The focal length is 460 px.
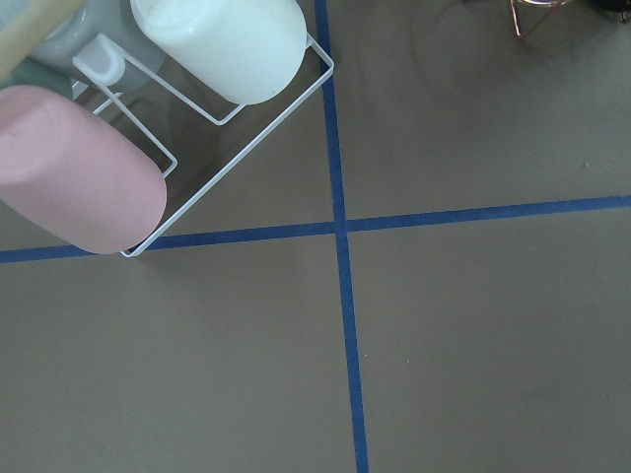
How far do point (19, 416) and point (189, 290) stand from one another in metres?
0.17

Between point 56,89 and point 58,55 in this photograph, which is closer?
point 58,55

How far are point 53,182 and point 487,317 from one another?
1.056ft

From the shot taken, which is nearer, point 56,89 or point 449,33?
point 56,89

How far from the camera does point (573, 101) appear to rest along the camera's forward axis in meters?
0.38

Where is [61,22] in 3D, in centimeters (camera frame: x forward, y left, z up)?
(20.8, 11.6, 9.9)

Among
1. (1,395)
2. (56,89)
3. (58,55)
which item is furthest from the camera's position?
(1,395)

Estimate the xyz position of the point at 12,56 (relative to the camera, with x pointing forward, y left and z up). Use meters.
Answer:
(0.205, 0.137, 0.082)

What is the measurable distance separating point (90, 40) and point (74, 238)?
11.4 cm

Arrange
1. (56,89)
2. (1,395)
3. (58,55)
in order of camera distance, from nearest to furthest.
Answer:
(58,55)
(56,89)
(1,395)

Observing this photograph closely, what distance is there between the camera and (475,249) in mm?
375

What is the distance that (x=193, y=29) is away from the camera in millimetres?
224

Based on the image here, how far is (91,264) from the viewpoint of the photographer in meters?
0.37

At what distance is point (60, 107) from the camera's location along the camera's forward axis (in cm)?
22.4

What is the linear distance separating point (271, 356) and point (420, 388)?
0.12 meters

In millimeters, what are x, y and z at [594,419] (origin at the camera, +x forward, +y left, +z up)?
(375, -229, -148)

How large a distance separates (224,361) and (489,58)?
330mm

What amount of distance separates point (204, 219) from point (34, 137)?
16.5cm

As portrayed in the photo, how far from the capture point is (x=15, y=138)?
218mm

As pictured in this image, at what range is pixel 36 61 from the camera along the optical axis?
0.23 m

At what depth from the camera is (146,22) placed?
226 mm

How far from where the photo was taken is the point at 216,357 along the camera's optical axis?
14.73 inches
